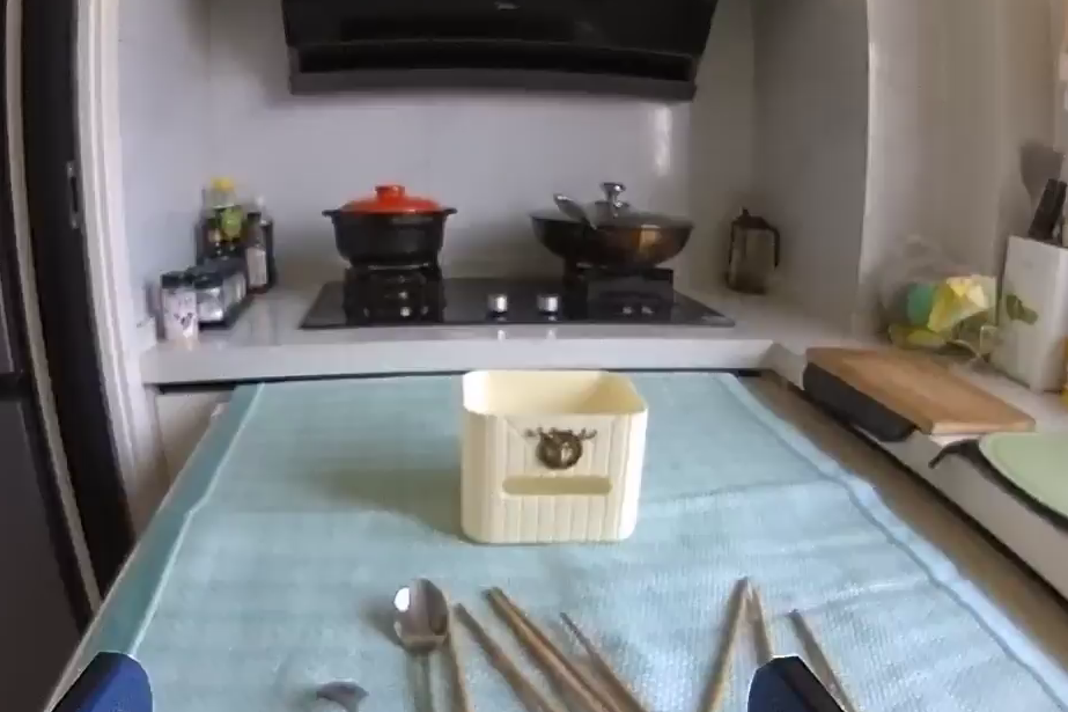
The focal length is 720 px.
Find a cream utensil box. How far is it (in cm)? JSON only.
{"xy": [551, 461], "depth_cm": 60.5}
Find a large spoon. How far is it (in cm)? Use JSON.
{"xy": [422, 618], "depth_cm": 51.9}
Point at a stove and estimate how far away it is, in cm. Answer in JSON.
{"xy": [383, 294], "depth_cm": 126.1}
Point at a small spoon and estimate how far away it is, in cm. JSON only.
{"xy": [345, 696], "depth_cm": 45.9}
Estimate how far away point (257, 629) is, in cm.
52.9
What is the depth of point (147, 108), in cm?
101.8
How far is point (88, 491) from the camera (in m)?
1.05
